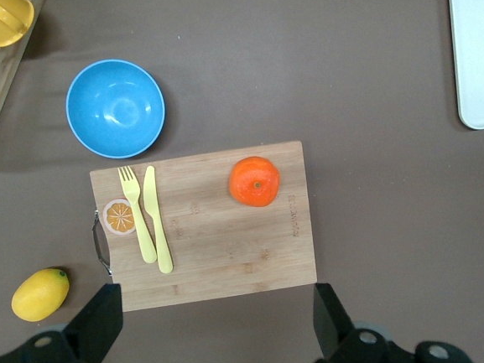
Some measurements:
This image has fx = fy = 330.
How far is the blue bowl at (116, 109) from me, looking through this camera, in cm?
~48.3 cm
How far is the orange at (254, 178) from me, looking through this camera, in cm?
~44.7 cm
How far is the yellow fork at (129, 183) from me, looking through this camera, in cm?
~49.5 cm
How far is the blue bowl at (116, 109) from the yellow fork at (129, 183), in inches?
~4.4 in
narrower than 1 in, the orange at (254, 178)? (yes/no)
No
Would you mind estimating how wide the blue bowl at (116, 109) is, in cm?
~13.4 cm
